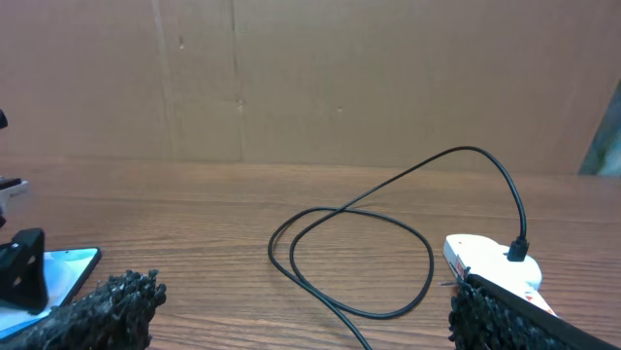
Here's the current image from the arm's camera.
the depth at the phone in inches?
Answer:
about 13.9 inches
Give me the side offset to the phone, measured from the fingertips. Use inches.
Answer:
left: 10.7 inches
